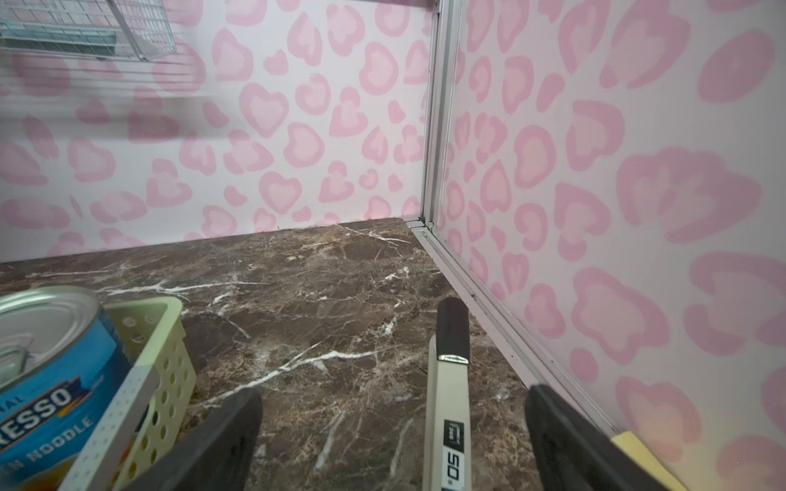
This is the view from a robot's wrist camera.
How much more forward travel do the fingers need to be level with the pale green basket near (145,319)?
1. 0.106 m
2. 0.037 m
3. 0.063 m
1
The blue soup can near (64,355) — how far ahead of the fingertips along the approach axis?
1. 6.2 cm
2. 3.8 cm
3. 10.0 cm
2
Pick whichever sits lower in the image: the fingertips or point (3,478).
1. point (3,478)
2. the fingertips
1
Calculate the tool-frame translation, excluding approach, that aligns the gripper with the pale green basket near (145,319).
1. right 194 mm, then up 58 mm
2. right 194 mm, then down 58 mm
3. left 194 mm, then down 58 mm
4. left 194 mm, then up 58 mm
3
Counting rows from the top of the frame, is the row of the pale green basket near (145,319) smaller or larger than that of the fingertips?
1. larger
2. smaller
2
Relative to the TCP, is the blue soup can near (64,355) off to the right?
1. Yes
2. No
2
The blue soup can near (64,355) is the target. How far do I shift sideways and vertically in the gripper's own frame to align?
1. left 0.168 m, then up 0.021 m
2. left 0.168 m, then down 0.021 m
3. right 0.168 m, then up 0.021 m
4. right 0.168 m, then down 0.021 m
2
